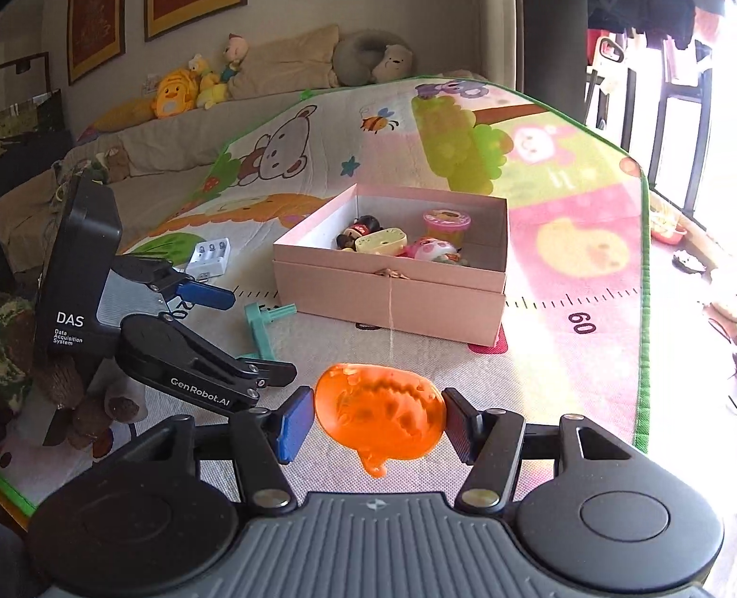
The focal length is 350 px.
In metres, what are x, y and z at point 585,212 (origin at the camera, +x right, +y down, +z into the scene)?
(0.295, -0.121, 0.410)

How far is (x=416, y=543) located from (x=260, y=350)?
249 mm

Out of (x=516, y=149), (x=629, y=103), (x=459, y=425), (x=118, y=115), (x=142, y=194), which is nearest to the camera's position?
(x=459, y=425)

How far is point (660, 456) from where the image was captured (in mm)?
153

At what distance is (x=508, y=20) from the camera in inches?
25.94

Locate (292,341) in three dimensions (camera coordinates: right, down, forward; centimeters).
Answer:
(-6.4, 3.6, 29.5)

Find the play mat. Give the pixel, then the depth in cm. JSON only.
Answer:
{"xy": [551, 369], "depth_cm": 25.0}

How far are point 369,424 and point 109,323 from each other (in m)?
0.143

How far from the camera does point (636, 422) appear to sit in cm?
18.1

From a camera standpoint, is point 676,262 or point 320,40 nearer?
point 320,40

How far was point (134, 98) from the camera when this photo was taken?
4.843 feet

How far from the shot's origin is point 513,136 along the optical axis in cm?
51.1

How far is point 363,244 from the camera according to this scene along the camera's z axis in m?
0.386

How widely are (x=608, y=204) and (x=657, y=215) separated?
2372mm

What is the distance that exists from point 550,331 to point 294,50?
58.28 inches

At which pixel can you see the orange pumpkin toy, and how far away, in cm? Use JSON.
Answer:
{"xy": [378, 412], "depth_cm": 11.4}

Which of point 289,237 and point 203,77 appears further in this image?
point 203,77

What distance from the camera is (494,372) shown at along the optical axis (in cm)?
25.5

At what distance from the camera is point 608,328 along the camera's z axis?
273 mm
